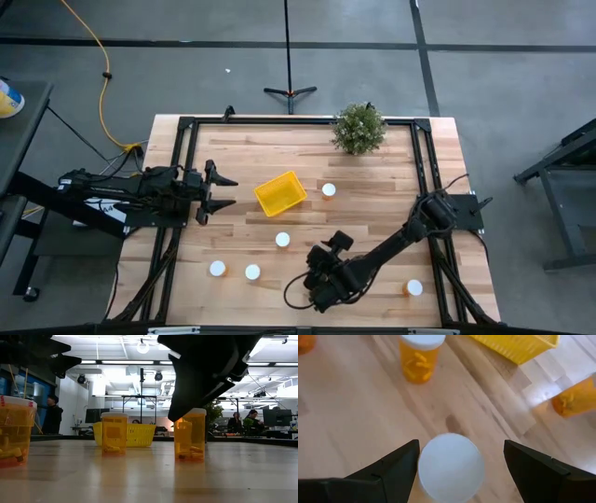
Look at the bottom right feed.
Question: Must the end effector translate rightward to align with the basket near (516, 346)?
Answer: Yes.

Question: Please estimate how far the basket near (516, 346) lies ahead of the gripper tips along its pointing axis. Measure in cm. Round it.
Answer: 13 centimeters.

